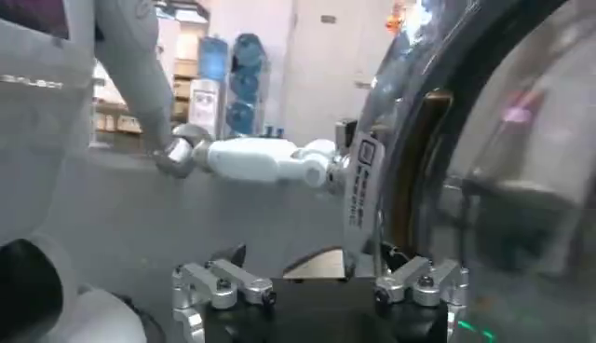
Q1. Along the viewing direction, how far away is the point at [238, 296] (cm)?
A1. Depth: 13.1 centimetres.

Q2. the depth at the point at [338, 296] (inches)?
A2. I'd say 5.2 inches.

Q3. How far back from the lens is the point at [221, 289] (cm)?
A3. I'd say 12.6 centimetres.

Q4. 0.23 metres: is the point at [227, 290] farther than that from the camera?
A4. Nope.

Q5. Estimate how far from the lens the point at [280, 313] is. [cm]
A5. Close to 12.1 centimetres.

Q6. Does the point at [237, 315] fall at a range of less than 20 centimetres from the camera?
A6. Yep.

